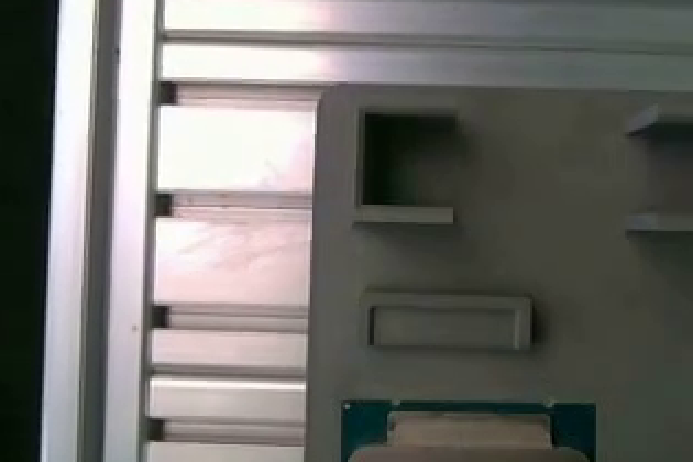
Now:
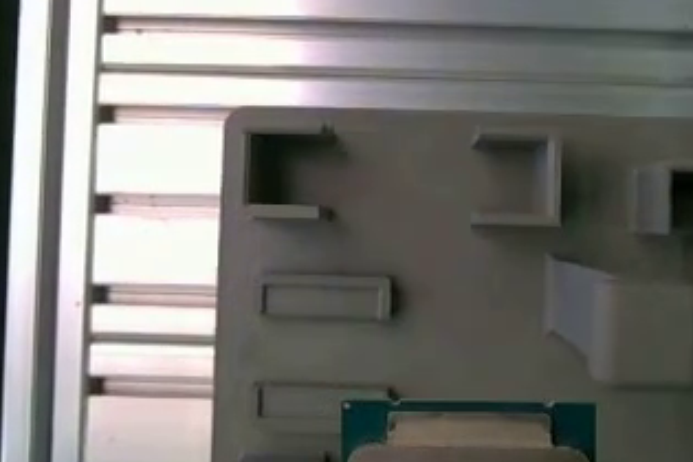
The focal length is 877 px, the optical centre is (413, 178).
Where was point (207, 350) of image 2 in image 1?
[296, 387]
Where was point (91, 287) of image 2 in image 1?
[150, 307]
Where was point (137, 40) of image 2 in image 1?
[207, 2]
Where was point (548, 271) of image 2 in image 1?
out of view
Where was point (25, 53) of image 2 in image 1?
[69, 19]
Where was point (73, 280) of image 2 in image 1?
[129, 298]
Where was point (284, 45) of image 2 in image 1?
[391, 8]
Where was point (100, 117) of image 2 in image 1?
[161, 97]
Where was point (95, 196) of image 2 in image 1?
[155, 195]
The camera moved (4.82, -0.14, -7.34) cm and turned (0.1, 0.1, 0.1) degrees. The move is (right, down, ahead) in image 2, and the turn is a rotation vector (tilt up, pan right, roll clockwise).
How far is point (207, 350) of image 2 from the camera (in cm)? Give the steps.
In image 1: (296, 387)
Lens distortion: small
With the camera's turn undone = (296, 387) rotated by (-0.1, -0.1, -0.1) degrees = (295, 389)
Parallax in x = 295 − 207 = 88 px
Pixels from centre = 295 − 413 = -118 px
Depth = (focal length × move right − pixels from centre × move ahead) ÷ parallax = (877 × 4.82 − (-118) × (-7.34)) ÷ 88 = (4227.14 − 866.12) ÷ 88 = 3361.02 ÷ 88 = 38.2 cm
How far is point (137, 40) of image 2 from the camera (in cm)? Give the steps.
In image 1: (207, 2)
Lens distortion: small
With the camera's turn undone = (207, 2) rotated by (-0.1, -0.1, -0.1) degrees = (205, 4)
Parallax in x = 205 − 137 = 68 px
Pixels from centre = 205 − 413 = -208 px
Depth = (focal length × move right − pixels from centre × move ahead) ÷ parallax = (877 × 4.82 − (-208) × (-7.34)) ÷ 68 = (4227.14 − 1526.72) ÷ 68 = 2700.42 ÷ 68 = 39.7 cm
